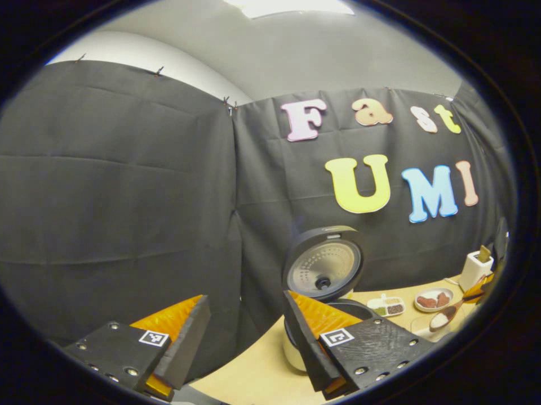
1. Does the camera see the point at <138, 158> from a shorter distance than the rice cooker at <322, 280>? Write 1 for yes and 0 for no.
0
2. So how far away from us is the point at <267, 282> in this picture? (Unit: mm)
about 976 millimetres
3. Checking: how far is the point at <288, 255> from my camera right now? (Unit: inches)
about 17.3 inches
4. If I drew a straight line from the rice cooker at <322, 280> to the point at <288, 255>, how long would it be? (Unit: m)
about 0.162 metres
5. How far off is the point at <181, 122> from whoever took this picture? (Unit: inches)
about 31.8 inches
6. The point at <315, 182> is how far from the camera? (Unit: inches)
about 37.5 inches
